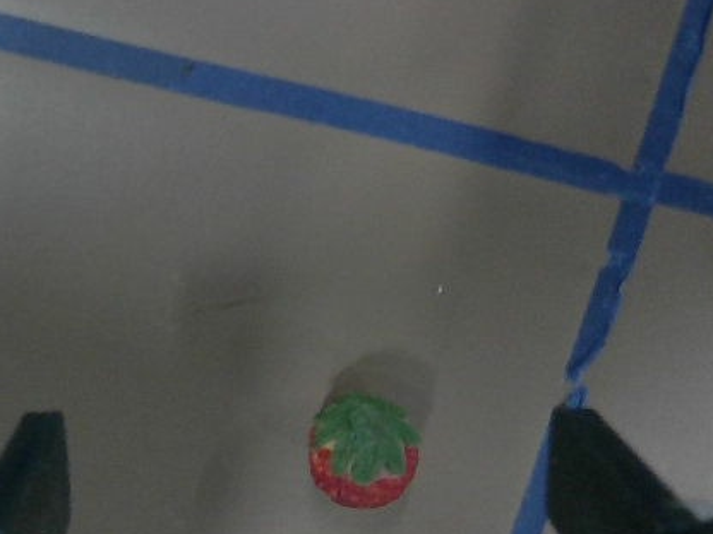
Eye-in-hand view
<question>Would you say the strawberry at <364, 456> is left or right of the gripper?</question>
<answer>Should be right.</answer>
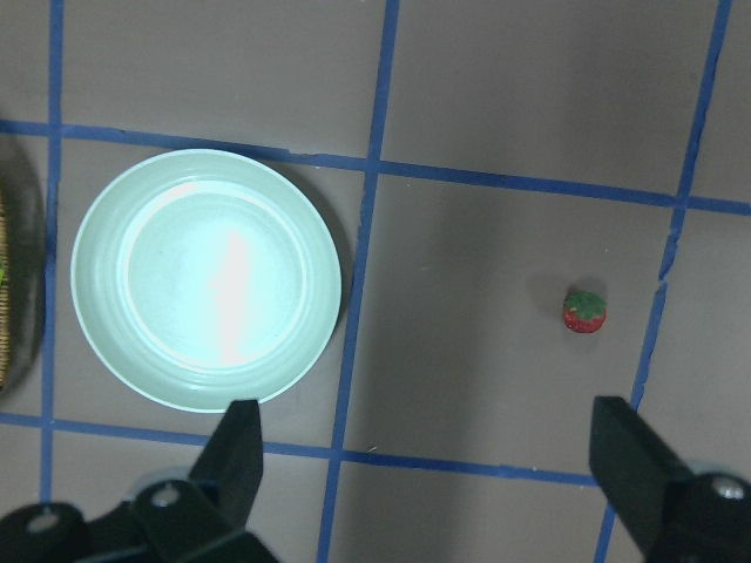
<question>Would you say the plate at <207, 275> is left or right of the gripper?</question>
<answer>Should be left.</answer>
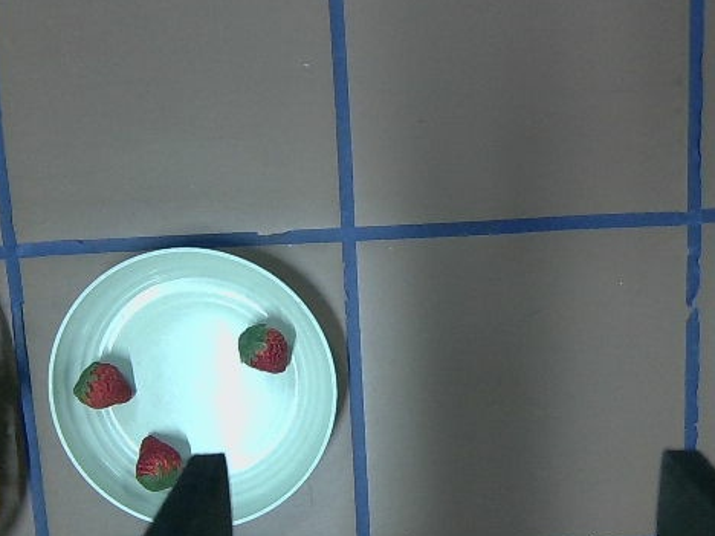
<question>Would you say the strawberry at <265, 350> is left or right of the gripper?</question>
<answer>Should be left.</answer>
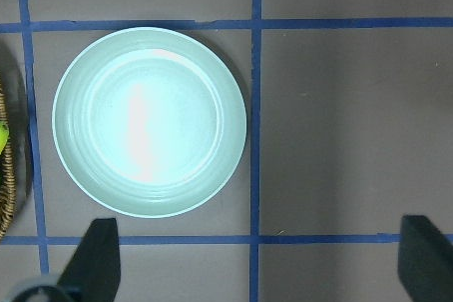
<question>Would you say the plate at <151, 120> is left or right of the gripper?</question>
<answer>Should be left.</answer>
